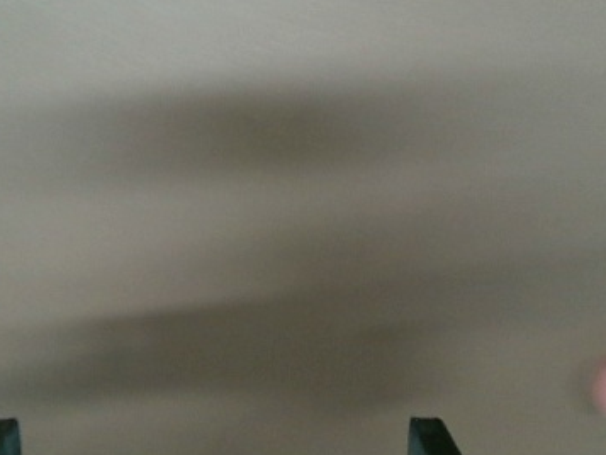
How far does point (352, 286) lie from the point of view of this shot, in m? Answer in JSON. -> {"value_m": 0.237}
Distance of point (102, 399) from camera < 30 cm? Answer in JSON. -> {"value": true}
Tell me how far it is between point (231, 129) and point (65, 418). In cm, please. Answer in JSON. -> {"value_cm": 12.2}
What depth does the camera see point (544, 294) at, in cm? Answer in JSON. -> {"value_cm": 24.7}
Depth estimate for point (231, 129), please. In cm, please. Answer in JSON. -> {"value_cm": 21.7}
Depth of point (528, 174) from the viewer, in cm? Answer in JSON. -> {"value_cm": 23.3}
